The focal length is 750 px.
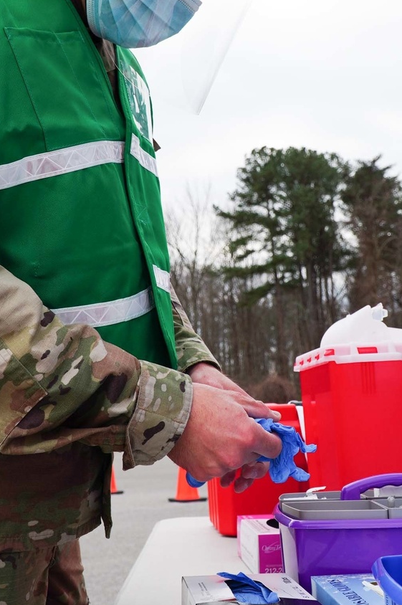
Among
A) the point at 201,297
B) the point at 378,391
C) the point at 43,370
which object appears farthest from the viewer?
the point at 201,297

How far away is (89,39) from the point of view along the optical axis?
1373 mm

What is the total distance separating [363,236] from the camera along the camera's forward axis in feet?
92.0

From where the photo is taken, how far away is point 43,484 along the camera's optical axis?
1222mm

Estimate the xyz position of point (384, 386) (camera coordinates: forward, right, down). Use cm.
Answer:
(197, 48, 22)

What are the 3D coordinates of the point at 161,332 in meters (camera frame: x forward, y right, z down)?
(1.42, -0.07, 0.06)

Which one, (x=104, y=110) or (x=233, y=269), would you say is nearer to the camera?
(x=104, y=110)

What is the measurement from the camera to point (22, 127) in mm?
1197

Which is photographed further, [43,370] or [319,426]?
[319,426]

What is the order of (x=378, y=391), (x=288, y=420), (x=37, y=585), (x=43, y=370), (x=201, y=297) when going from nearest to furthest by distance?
(x=43, y=370) < (x=37, y=585) < (x=378, y=391) < (x=288, y=420) < (x=201, y=297)

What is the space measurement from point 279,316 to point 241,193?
512 cm

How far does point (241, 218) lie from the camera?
89.6 feet

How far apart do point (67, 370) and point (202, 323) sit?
22.4 m

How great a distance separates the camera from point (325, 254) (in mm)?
27943

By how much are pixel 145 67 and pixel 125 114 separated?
0.89 ft

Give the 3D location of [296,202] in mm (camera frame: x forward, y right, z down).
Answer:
(28028, 3597, -3776)

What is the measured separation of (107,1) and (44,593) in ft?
3.43

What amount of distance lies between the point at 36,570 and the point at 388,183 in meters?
29.2

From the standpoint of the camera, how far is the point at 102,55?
1.47 metres

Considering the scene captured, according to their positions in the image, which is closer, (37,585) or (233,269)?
(37,585)

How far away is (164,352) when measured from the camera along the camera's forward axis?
4.68ft

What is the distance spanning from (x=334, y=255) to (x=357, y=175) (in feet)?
11.8

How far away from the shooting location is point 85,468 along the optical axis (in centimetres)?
129
